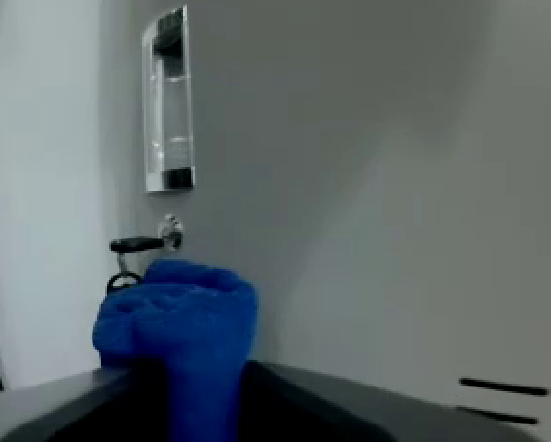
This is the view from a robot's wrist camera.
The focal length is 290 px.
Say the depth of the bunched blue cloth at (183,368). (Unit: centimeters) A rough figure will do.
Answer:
9 centimeters.
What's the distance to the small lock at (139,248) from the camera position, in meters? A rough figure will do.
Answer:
0.14 meters.
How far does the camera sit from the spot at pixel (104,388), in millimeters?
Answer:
67 millimeters.
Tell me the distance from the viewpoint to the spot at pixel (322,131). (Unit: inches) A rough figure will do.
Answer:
4 inches.
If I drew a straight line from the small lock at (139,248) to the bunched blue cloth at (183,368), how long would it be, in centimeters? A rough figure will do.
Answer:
7 centimeters.
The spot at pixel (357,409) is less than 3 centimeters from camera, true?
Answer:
No.
